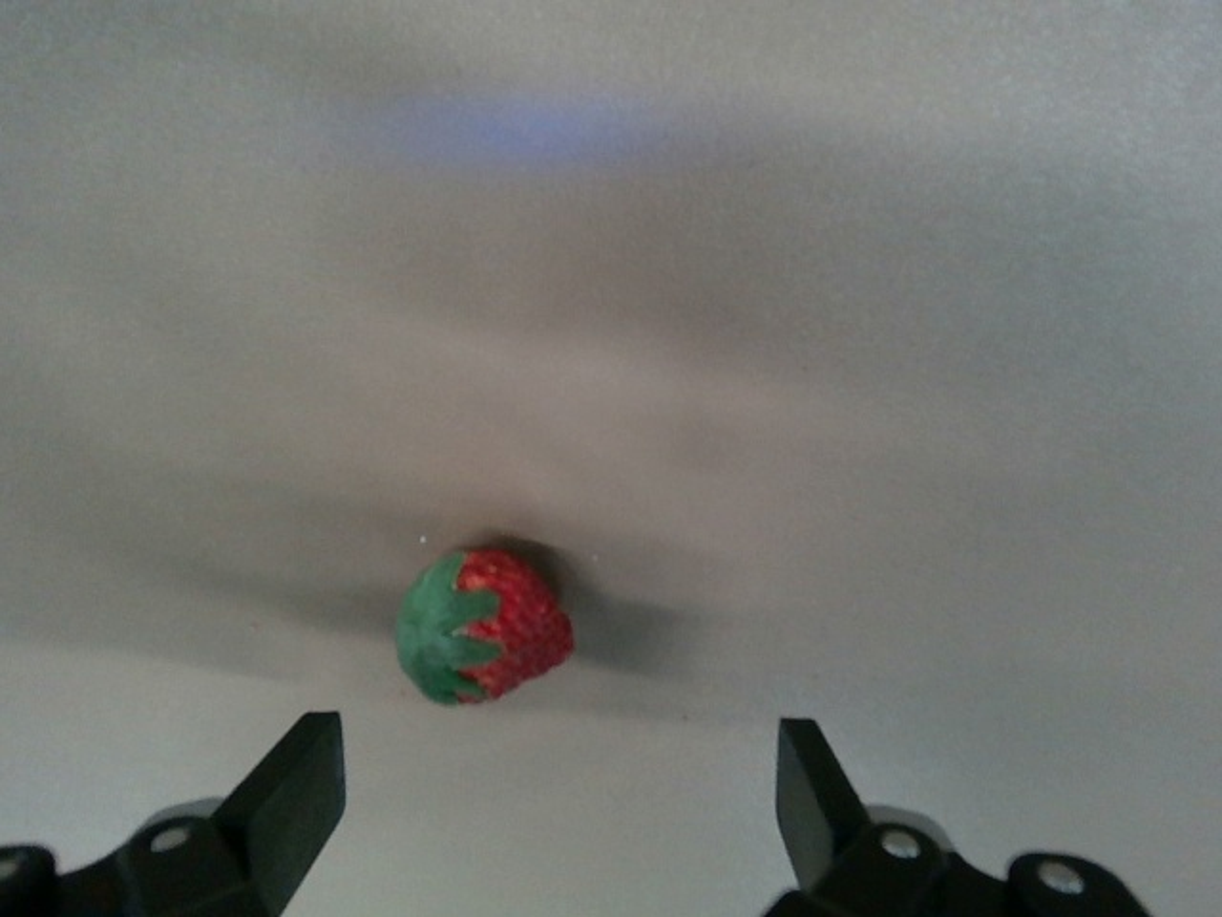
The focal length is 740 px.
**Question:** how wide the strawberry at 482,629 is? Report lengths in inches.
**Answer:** 1.3

